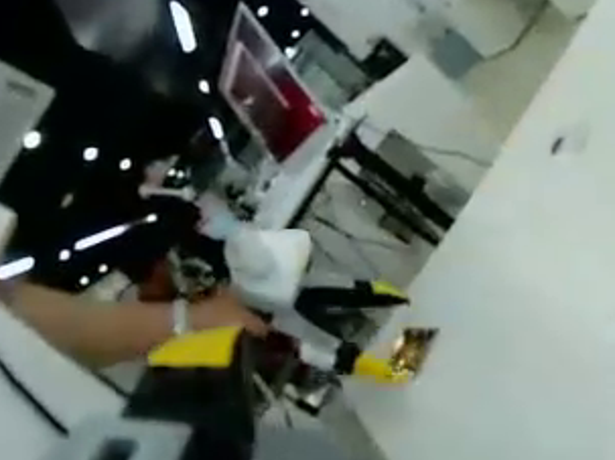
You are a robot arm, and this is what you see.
Please determine whether point (589, 414) is closer to the camera than the foil sachet at (413, 353).
yes

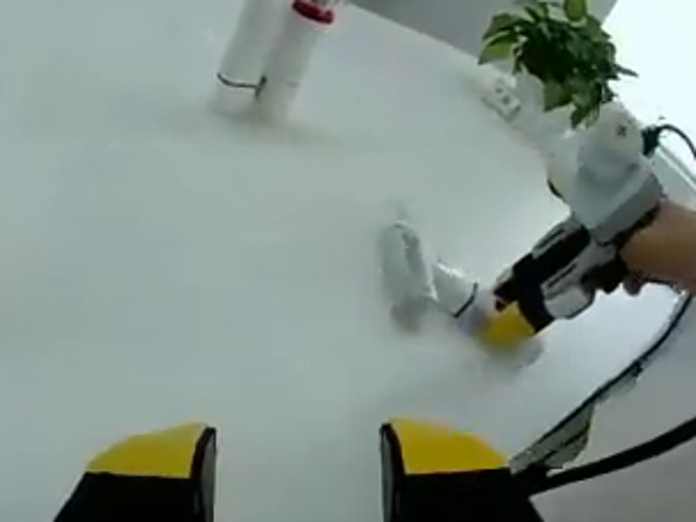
Please determine whether point (47, 150) is closer to the camera than the leafy green potted plant at (561, 54).
yes

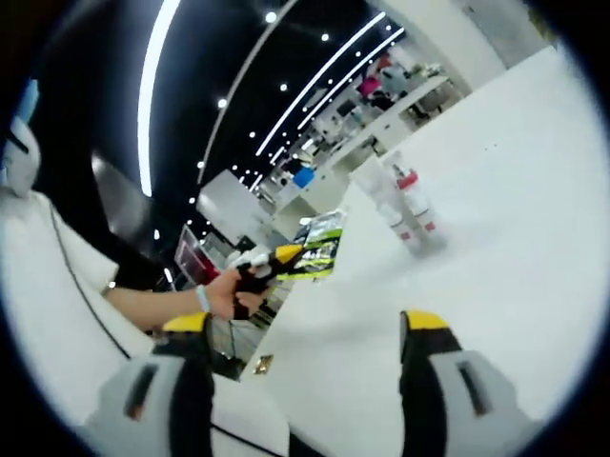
Please determine whether the thin green-printed packet at (320, 249) is closer to the camera than point (229, 157).
yes

